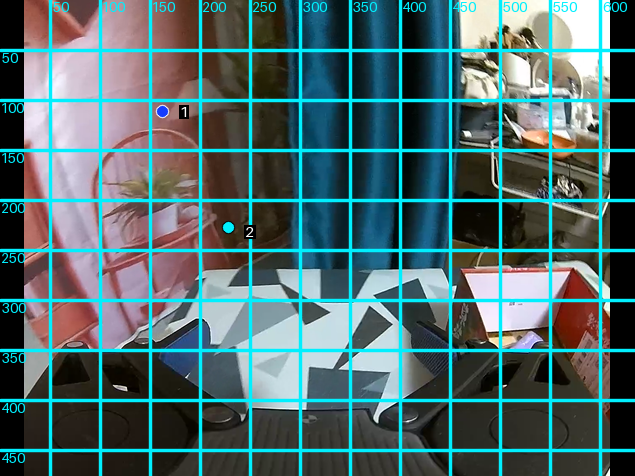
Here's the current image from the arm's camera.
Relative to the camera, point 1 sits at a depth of 82 cm.
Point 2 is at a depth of 115 cm.
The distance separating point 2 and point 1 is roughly 50 cm.
